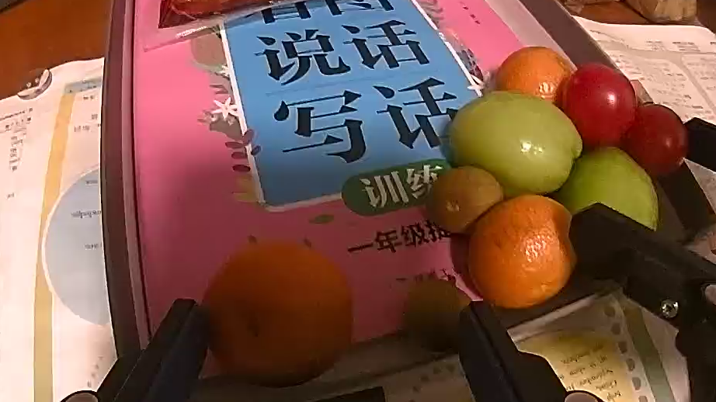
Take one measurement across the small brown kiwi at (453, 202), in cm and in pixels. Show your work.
Physical size ~ 2.6 cm
Opposite edges: (433, 220), (488, 173)
Apparent size = sqrt((488 - 433)**2 + (220 - 173)**2) = 72 px
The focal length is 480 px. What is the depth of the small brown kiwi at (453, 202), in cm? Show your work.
Depth = focal length * physical size / apparent size = 480 * 2.6 / 72 = 17.3 cm
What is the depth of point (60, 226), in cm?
17.6
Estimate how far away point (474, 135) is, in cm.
17.1
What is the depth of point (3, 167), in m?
0.190
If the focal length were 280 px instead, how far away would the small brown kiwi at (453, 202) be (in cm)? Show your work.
Depth = focal length * physical size / apparent size = 280 * 2.6 / 72 = 10.1 cm
